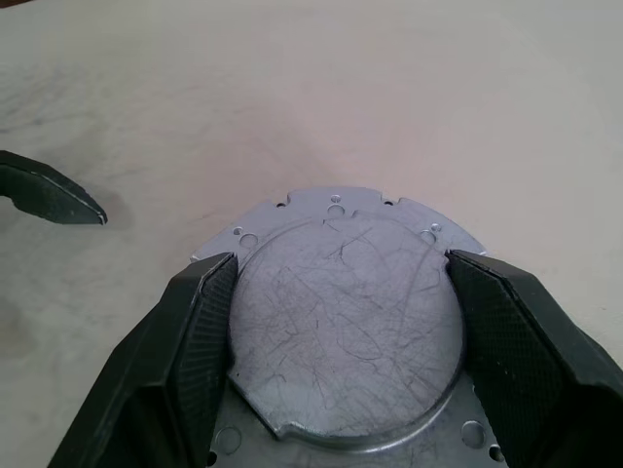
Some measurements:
closer to viewer the spot at pixel <237, 260> vs the spot at pixel <498, 428> ... the spot at pixel <498, 428>
viewer distance to the spot at pixel <456, 279> ... 9.4 centimeters
3D distance between the round grey metal lid at <343, 321> and the spot at pixel <458, 264> ... 3.1 centimeters
estimated depth of the spot at pixel <458, 264> ... 9.3 centimeters
sensor-to-round grey metal lid at <343, 321> distance ... 8.9 centimeters
nearer of the spot at pixel <401, 355> and the spot at pixel <39, 342> ... the spot at pixel <401, 355>
the spot at pixel <456, 279> / the spot at pixel <498, 428> distance ... 3.4 centimeters
